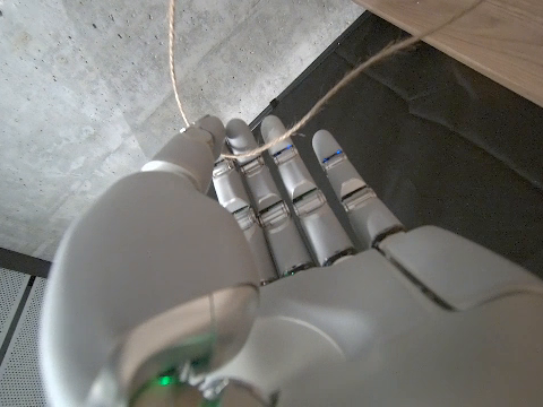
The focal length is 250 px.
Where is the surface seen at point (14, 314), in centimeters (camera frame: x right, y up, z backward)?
(-99.9, -39.9, -95.4)

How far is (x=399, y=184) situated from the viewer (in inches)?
16.37

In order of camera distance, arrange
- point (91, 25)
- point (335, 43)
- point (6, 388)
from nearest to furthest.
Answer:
point (91, 25)
point (335, 43)
point (6, 388)

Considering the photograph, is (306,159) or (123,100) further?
(123,100)

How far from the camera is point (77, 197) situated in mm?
961

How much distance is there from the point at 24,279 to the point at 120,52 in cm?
97.5

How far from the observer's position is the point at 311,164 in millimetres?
573

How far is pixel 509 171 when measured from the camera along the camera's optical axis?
13.11 inches

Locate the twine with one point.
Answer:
(172, 61)

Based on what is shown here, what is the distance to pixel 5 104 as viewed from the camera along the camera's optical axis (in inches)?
28.01

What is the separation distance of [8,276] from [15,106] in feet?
2.228

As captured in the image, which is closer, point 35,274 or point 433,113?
point 433,113

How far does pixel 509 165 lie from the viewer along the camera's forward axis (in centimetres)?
33.7

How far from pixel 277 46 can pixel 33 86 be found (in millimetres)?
704

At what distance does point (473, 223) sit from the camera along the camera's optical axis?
32.7cm

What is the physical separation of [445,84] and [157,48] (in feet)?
2.336

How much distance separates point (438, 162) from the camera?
397mm

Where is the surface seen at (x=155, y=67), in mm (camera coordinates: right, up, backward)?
(-342, 367, -746)
